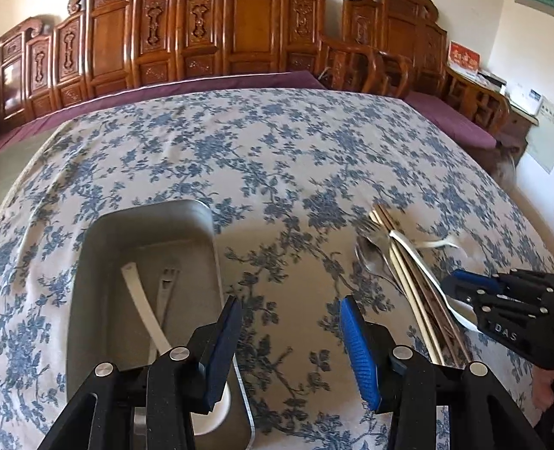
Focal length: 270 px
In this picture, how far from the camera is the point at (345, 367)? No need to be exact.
0.18 meters

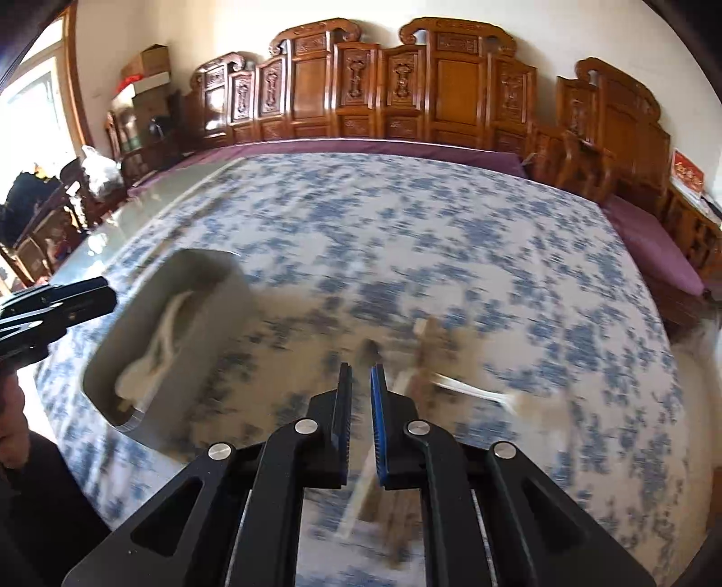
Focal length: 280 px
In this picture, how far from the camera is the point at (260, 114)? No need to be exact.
1.22 meters

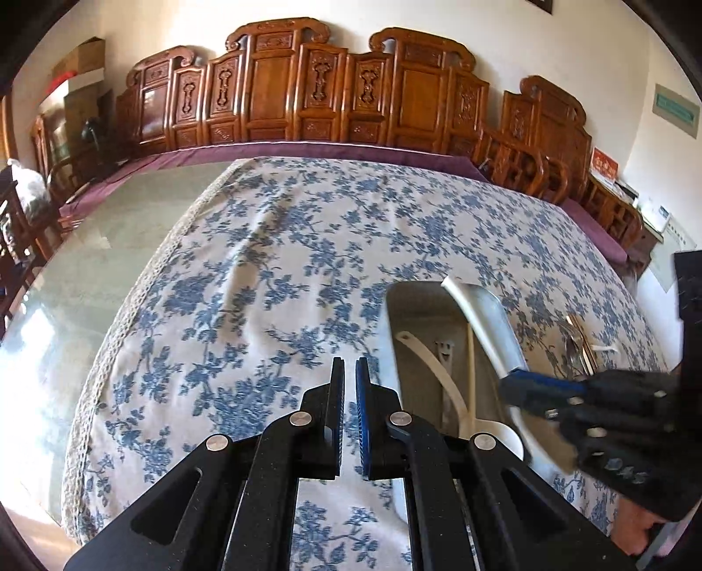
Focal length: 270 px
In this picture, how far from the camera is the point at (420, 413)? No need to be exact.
0.21 meters

